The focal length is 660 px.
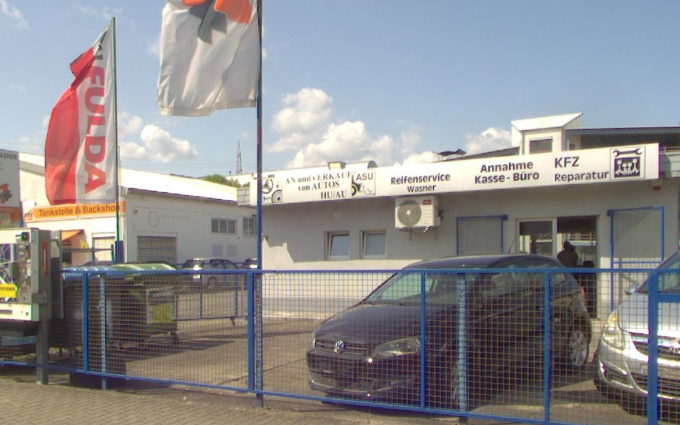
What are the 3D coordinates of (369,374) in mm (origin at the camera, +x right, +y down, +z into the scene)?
(255, 1391, 5867)

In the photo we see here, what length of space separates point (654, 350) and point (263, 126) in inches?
146

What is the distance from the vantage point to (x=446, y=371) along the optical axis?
5.95 m

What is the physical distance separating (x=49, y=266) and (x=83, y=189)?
5.55m

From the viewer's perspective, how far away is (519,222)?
14.6 metres

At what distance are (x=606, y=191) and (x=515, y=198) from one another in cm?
175

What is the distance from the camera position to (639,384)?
5.61 meters

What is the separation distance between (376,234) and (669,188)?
6.17m

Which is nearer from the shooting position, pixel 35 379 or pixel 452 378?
pixel 452 378

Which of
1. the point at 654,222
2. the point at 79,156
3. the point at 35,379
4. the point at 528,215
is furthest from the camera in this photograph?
the point at 528,215

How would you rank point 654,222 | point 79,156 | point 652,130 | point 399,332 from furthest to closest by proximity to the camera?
point 652,130
point 654,222
point 79,156
point 399,332

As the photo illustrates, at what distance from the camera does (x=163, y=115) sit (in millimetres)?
5943

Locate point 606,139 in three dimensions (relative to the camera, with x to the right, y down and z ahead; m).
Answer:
(29.79, -7.71, 78.76)

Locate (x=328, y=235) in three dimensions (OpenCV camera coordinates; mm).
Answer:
(-330, 564, 16735)

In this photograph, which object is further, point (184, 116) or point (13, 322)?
point (13, 322)

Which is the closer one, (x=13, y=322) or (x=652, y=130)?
(x=13, y=322)

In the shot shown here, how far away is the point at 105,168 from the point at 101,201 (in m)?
0.62

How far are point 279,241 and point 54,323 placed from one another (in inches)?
388

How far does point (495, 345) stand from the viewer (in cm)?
523

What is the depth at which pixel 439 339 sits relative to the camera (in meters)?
6.23

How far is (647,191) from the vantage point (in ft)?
44.1

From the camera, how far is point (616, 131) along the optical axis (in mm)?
74015

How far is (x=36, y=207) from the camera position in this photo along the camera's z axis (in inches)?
1258
